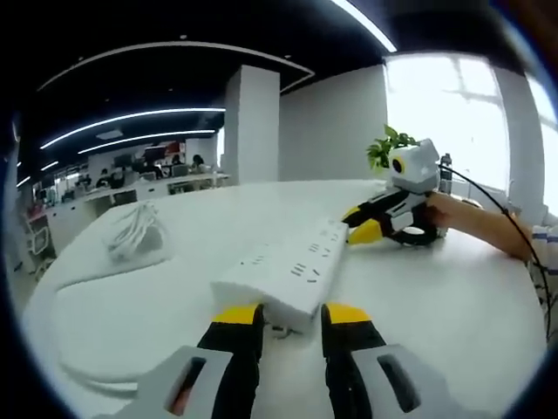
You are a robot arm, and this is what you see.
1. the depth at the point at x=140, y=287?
About 5.7 in.
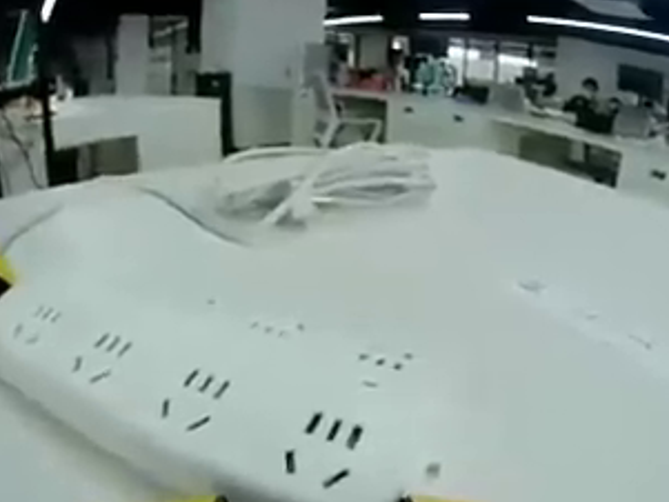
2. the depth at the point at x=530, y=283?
About 12.6 in.
